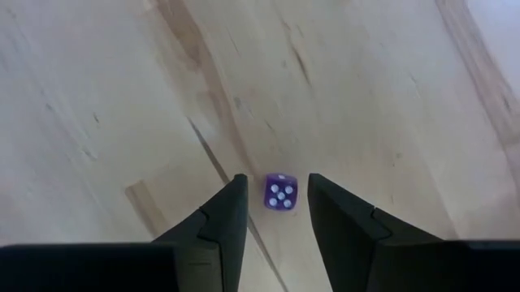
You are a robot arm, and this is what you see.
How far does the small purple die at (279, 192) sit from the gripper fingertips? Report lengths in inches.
0.4
